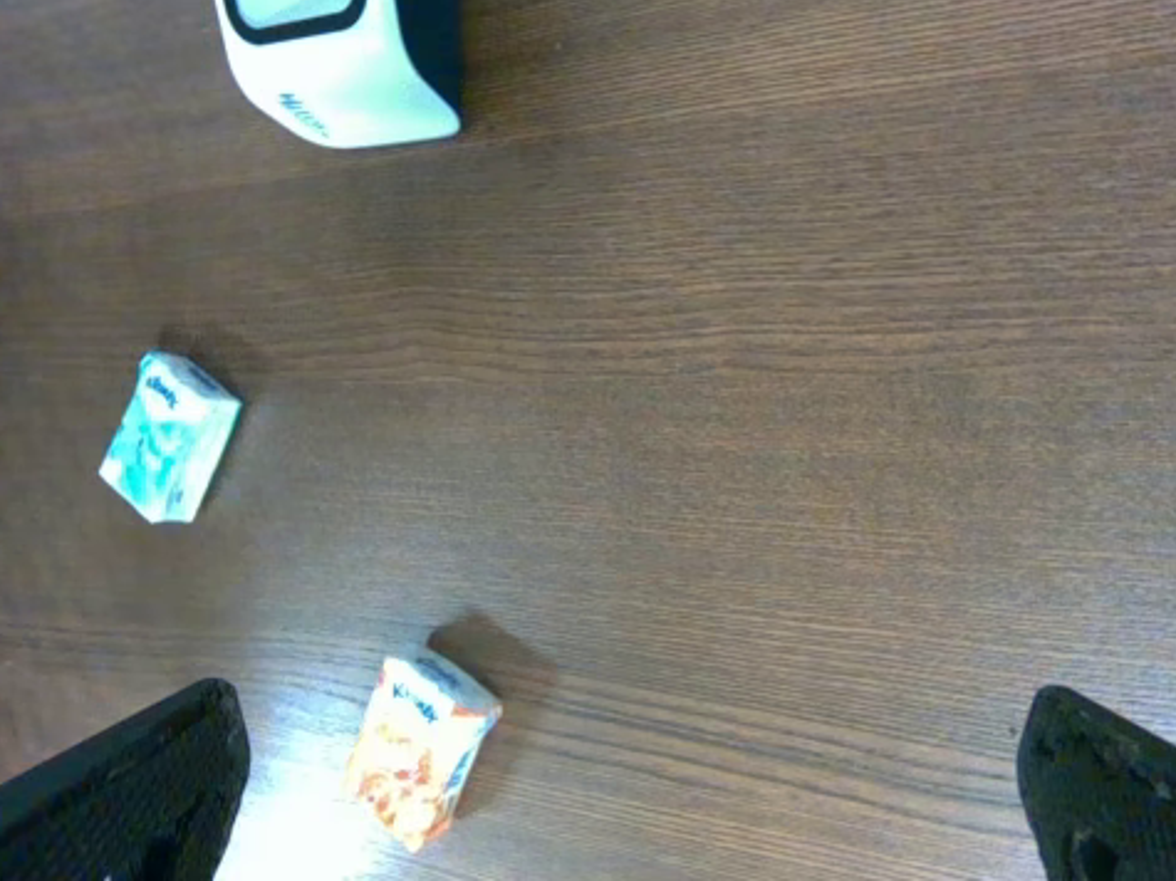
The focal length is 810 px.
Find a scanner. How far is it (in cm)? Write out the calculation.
Position in the image: (335, 63)
Edges: (231, 69), (461, 69)
Apparent size = 461 - 231 = 230 px
Physical size: about 9.7 cm
Depth = focal length * physical size / apparent size = 810 * 9.7 / 230 = 34.2 cm
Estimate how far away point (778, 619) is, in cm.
31.8
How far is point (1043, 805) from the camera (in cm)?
9.0
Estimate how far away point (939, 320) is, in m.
0.29
